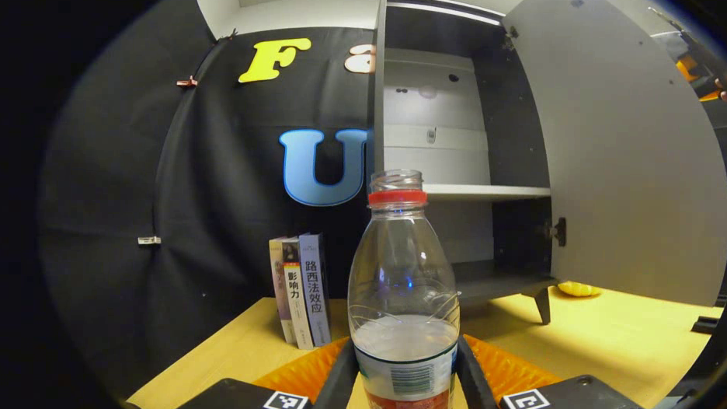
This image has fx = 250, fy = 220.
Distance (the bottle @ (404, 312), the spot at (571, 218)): 16.7 inches.
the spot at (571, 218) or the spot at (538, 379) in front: The spot at (538, 379).
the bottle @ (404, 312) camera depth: 4.1 inches.
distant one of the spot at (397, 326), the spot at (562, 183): The spot at (562, 183).
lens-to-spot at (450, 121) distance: 27.3 inches.
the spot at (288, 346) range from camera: 17.3 inches.
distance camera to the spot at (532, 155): 18.2 inches.
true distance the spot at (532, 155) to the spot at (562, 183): 5.4 inches.
